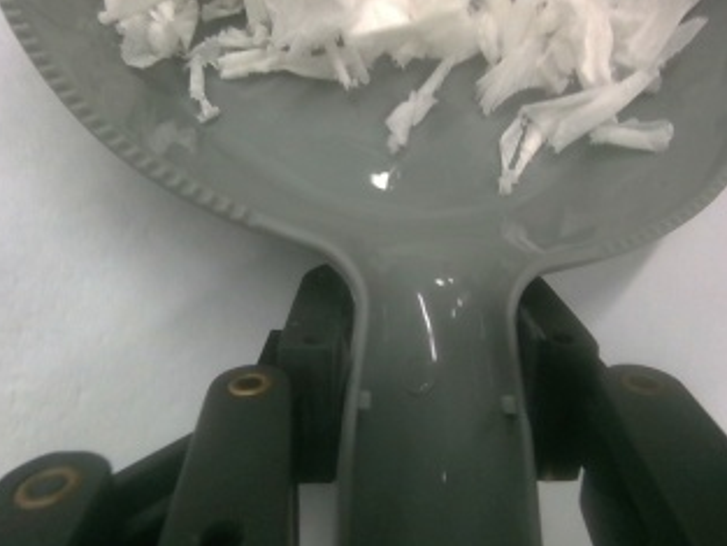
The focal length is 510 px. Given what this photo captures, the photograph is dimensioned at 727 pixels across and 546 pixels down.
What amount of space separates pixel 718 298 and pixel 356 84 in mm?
119

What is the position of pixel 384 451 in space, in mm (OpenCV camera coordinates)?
(3, 27, 75)

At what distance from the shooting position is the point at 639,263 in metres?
0.141

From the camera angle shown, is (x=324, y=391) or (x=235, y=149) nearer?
(x=324, y=391)

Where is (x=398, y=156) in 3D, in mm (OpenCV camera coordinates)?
(8, -26, 114)

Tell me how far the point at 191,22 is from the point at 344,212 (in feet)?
0.169

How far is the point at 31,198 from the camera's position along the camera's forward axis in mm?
111

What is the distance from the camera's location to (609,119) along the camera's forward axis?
12.3 cm

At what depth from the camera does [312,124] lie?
110 millimetres

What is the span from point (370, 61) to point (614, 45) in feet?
0.222

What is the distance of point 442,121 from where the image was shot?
12.0cm

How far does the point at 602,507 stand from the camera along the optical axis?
66 millimetres

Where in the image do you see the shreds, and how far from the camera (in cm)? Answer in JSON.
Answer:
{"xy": [423, 40], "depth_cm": 12.0}

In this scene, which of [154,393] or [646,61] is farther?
[646,61]

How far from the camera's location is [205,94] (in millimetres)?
104

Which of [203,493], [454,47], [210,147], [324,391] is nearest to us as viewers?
[203,493]

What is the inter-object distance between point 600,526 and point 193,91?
0.104 meters

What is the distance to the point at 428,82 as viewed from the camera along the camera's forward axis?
0.398 ft
